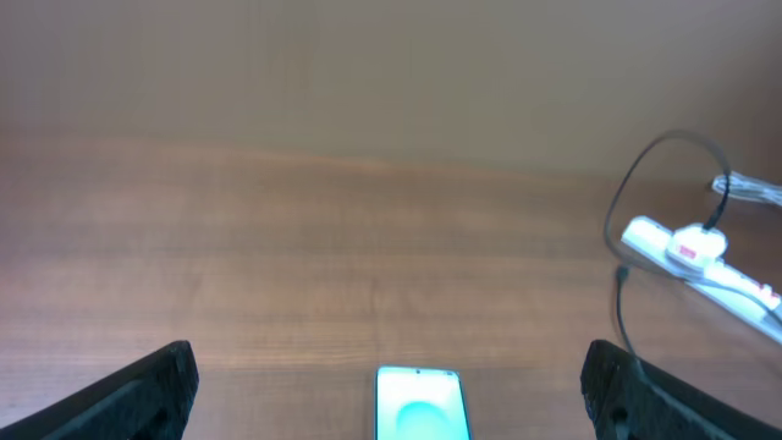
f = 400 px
<question>Checking alignment with the phone: does the arm go left or right?</question>
<answer>Right.</answer>
<question>Estimate the vertical offset, in the gripper frame, from the end-effector axis to the phone. A rough figure will do.</question>
<answer>179 millimeters down.</answer>
